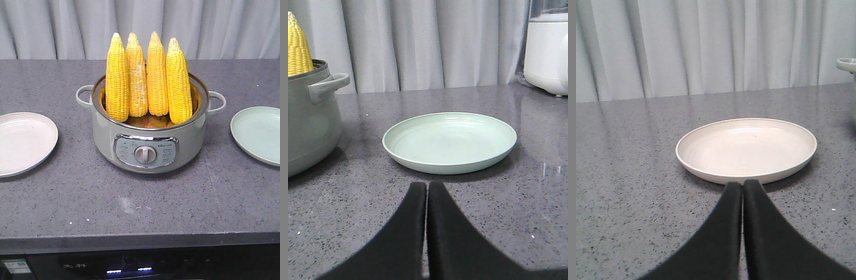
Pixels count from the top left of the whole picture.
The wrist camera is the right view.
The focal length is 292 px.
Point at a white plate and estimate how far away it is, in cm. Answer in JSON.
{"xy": [747, 147], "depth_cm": 44.3}
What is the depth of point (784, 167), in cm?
37.7
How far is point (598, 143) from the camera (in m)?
0.514
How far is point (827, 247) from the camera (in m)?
0.257
